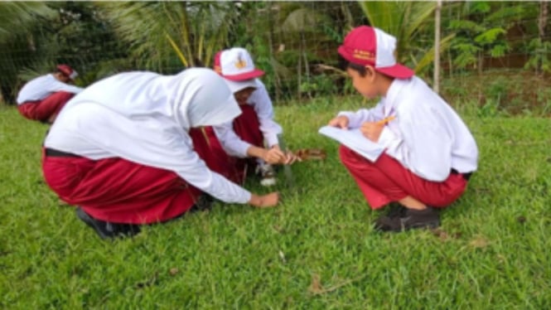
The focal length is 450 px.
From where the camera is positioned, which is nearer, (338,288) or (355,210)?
(338,288)

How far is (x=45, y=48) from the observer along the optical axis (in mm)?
7695

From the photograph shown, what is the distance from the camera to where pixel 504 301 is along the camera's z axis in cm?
157

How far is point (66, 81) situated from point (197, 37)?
1507 millimetres

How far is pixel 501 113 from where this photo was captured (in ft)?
13.2

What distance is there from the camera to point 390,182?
200cm

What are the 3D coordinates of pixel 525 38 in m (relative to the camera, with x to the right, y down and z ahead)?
(2.59, -1.20, 4.65)

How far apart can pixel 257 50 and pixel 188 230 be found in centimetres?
357

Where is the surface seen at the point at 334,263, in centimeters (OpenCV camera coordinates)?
(24, 45, 184)

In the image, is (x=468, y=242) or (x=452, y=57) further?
(x=452, y=57)

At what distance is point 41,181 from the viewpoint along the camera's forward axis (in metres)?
3.17

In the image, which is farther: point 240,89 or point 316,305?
point 240,89

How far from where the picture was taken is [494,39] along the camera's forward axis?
426cm

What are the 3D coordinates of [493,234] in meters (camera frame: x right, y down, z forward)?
(0.93, 0.34, 1.92)

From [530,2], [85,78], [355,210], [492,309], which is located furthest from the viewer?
[85,78]

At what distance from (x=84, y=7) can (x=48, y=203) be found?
615cm

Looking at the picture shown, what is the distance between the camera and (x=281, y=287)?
1751mm

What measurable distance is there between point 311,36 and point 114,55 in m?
3.63

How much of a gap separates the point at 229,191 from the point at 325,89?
3.45 meters

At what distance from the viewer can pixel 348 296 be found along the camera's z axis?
65.4 inches

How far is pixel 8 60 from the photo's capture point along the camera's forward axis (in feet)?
25.3

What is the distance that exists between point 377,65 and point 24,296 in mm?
1702

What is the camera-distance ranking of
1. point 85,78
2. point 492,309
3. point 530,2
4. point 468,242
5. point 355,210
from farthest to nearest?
1. point 85,78
2. point 530,2
3. point 355,210
4. point 468,242
5. point 492,309
